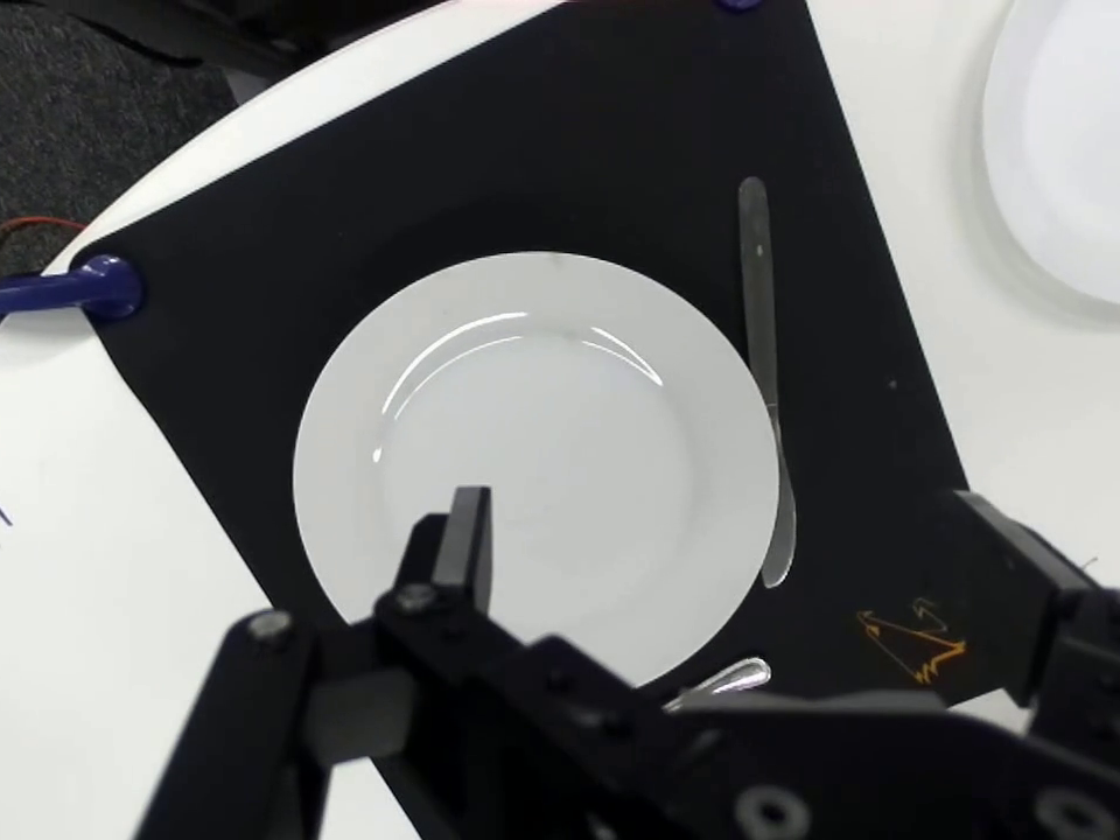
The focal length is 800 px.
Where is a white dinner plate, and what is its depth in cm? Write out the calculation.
Position in the image: (561, 433)
Endpoints: (308, 402), (775, 507)
Span in the image = √((775 - 308)² + (507 - 402)²) = 479 px
Real span ≈ 24.2 cm
Distance = focal length × real span / span in the image = 800 × 24.2 / 479 = 40.4 cm
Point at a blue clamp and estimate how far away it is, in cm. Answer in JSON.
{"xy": [49, 293], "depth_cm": 37.0}
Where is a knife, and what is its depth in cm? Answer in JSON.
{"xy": [763, 340], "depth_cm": 40.2}
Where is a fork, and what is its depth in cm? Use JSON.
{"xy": [740, 676], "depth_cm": 45.8}
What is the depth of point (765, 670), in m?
0.456
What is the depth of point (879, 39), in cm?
36.6
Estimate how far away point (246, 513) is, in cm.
43.0
